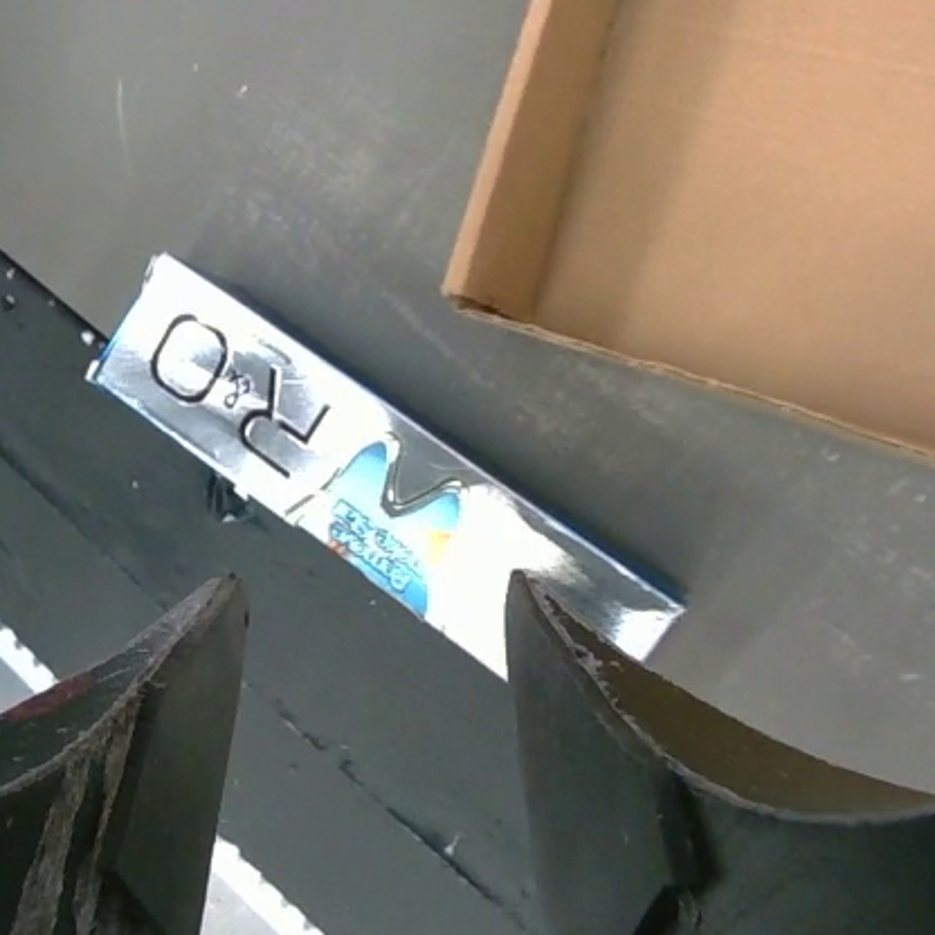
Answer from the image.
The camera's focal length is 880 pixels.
Query: How should I move, left or right, to get my gripper in line with the cardboard @ [796, 165]? Answer in a sentence.
Result: For the cardboard @ [796, 165], it's right.
